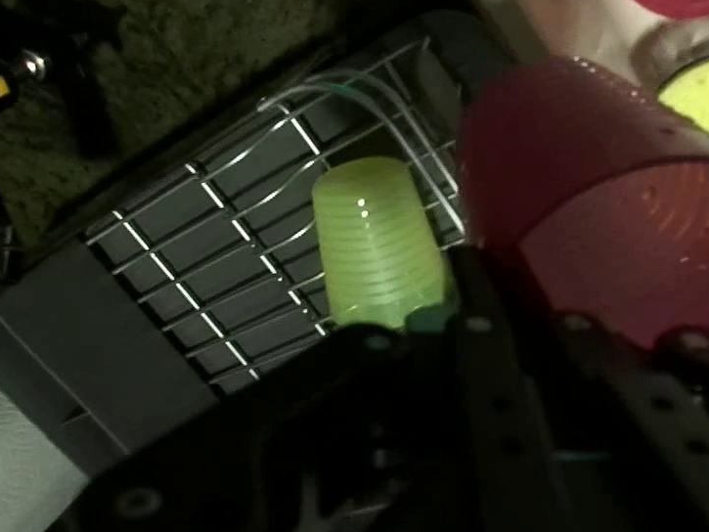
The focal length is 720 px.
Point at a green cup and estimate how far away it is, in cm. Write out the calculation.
Location: (378, 245)
Opposite edges: (321, 253), (432, 234)
Size in the image = √((432 - 321)² + (253 - 234)²) = 113 px
Physical size ≈ 6.5 cm
Depth = focal length · physical size / size in the image = 720 · 6.5 / 113 = 41.4 cm
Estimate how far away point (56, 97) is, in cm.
56.2
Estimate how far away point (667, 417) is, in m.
0.094
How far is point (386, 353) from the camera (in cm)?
11.7
